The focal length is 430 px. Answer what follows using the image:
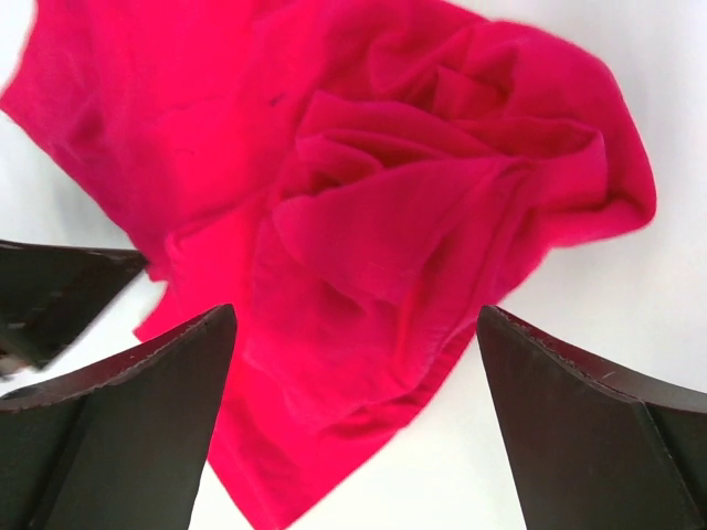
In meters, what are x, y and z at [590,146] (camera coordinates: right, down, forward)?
(0.097, -0.051, 0.178)

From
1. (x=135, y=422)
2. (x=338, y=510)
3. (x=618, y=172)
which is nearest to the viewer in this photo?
(x=135, y=422)

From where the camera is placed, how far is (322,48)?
0.241 meters

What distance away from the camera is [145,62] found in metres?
0.297

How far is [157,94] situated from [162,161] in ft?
0.150

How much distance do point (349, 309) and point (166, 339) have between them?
0.370 ft

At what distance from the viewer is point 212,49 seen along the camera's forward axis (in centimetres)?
27.9

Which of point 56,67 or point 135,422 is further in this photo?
point 56,67

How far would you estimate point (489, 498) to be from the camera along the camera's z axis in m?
0.267

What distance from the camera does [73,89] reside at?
326 millimetres

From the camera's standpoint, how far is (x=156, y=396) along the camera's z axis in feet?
0.309

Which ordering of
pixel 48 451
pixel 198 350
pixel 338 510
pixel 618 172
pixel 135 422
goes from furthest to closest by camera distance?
pixel 338 510, pixel 618 172, pixel 198 350, pixel 135 422, pixel 48 451

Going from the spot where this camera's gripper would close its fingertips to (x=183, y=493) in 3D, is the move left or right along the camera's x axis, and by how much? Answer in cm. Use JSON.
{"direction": "left", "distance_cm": 4.3}

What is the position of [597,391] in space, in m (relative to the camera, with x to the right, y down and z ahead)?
(0.043, 0.022, 0.077)

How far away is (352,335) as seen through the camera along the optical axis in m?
0.222

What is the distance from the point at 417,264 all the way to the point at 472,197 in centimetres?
3.7

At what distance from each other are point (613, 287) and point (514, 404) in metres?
0.146

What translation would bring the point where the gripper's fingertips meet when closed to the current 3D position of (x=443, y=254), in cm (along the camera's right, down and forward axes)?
(3.9, -2.3, 4.5)

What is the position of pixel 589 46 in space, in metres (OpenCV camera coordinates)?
(0.116, -0.111, 0.214)

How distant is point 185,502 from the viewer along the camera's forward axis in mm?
109

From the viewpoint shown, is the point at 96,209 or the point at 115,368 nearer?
the point at 115,368

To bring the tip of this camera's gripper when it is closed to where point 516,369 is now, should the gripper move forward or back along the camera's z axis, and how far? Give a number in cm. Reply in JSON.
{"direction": "back", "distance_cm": 3.4}

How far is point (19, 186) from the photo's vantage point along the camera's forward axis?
36.8 centimetres

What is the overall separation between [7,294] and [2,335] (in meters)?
0.022

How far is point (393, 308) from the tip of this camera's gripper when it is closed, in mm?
61

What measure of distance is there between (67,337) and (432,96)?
0.757ft

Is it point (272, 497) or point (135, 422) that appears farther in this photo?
point (272, 497)
